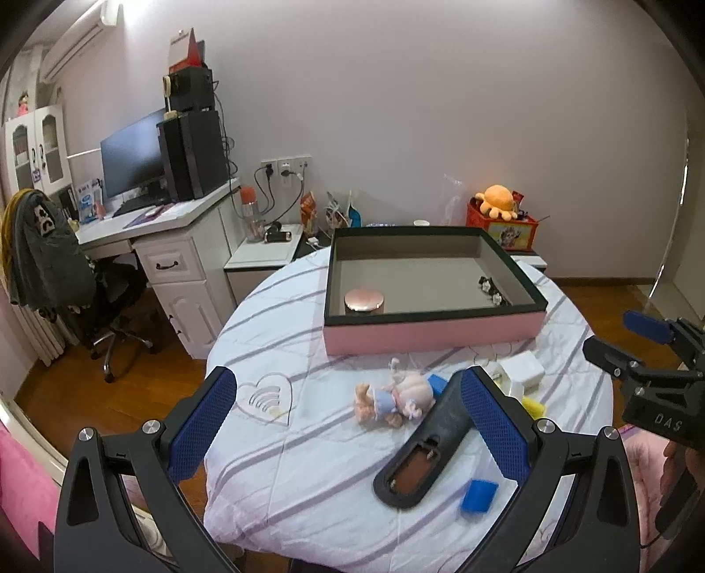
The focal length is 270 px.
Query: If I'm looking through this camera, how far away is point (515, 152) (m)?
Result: 1.069
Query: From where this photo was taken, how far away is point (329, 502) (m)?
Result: 0.172
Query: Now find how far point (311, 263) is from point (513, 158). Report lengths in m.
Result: 1.276
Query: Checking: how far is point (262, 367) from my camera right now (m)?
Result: 0.295
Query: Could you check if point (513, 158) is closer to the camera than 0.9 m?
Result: No
